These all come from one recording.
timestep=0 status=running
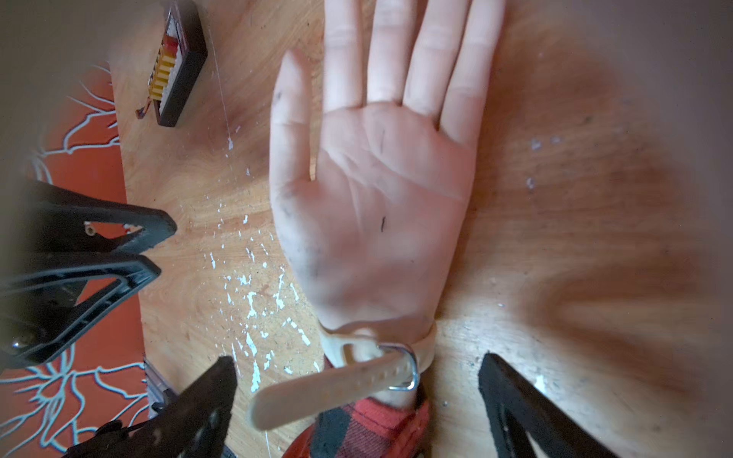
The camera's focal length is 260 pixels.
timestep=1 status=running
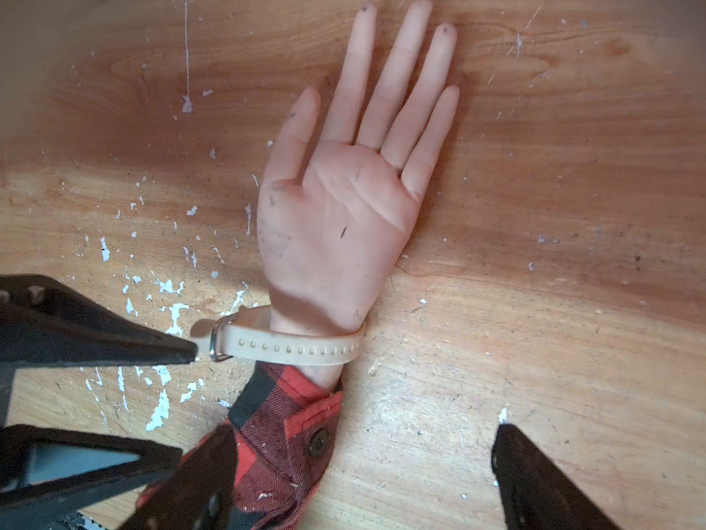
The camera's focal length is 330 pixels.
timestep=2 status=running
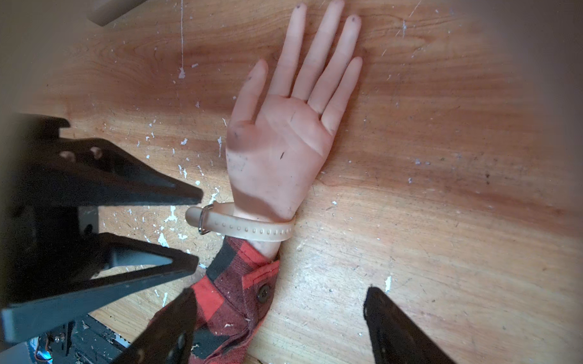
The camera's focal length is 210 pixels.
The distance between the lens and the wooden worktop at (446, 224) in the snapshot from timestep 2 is 17 cm.
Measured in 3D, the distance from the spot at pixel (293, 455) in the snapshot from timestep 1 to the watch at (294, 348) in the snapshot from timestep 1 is 5 cm.
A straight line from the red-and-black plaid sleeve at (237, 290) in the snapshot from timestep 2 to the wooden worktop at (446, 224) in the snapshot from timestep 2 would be 17 cm long.
